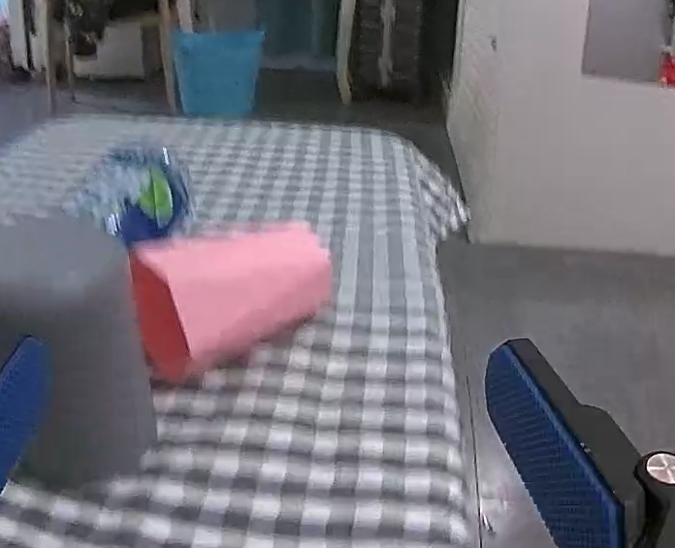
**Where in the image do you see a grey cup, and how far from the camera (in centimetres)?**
<62, 348>, 19 centimetres

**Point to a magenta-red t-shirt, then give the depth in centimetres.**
No magenta-red t-shirt in view.

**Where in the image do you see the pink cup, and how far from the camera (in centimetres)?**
<237, 300>, 28 centimetres

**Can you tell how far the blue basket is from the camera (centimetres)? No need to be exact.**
201

